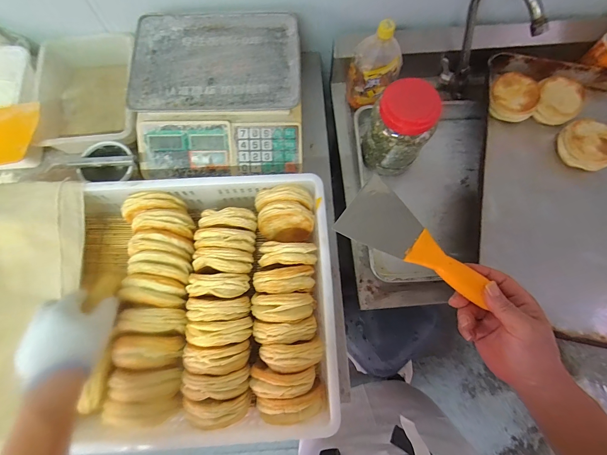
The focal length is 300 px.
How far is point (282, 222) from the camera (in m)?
0.544
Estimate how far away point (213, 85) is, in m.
0.582
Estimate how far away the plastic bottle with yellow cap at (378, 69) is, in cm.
64.6
